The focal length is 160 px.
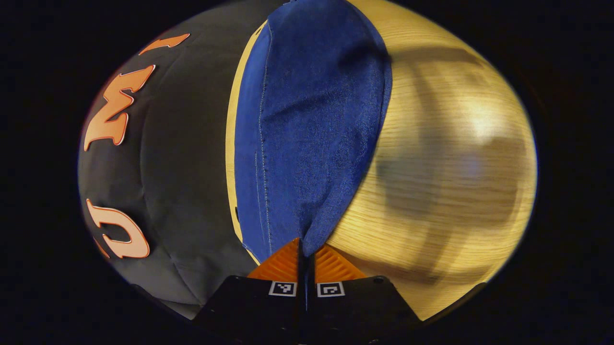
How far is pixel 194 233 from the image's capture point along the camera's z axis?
1.426 ft

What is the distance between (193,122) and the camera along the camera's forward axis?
0.41 meters

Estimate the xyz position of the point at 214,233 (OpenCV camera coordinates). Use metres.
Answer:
(-0.371, 0.265, 0.502)

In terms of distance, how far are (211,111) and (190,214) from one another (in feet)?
1.48

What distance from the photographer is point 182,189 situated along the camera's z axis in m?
0.41

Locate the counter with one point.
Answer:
(446, 158)

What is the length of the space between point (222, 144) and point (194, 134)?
4.95 inches

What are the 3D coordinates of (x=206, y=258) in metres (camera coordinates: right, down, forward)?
(-0.415, 0.388, 0.453)

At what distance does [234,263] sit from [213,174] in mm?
445

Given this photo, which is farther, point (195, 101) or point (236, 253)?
point (236, 253)

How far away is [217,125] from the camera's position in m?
0.49

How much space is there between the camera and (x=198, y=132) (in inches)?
17.15

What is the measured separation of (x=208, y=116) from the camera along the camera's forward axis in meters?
0.45

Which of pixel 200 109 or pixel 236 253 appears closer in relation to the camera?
pixel 200 109

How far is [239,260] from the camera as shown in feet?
1.75

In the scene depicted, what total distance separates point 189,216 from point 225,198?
6.80 inches

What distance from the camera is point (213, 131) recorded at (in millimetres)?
481

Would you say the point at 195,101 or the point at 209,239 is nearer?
the point at 195,101
